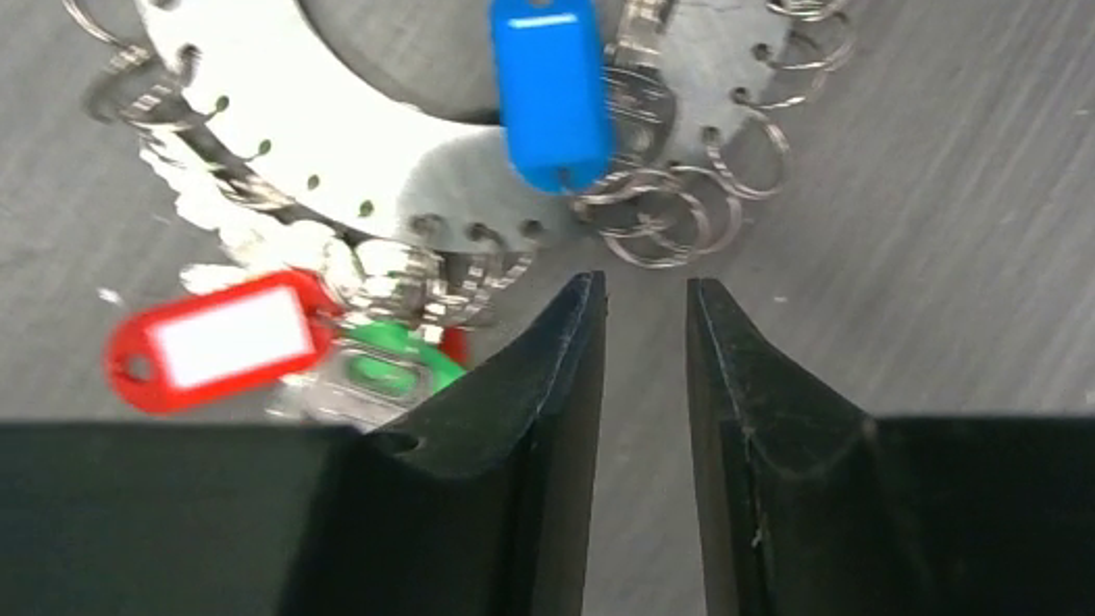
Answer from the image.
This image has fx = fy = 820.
Suppose the red-tagged key near [192, 352] is rotated so it points at the blue-capped key near [544, 15]. Does it then point left or right in the camera's view?

right

Turn this photo 90° to the right: does the blue-capped key near [544, 15] end up above or below the red-tagged key near [192, 352]?

below

